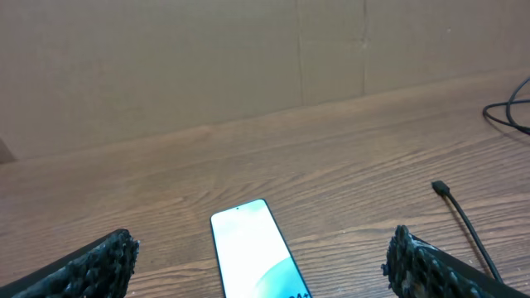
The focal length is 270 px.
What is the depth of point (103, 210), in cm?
40.8
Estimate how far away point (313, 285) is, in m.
0.26
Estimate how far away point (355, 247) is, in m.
0.28
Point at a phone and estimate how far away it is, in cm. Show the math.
Location: (252, 253)
Edges: (218, 270), (288, 247)
Size in pixels = sqrt((288 - 218)^2 + (270 - 247)^2) = 74 px
True size: about 7.5 cm
Depth = focal length * true size / size in pixels = 270 * 7.5 / 74 = 27.4 cm
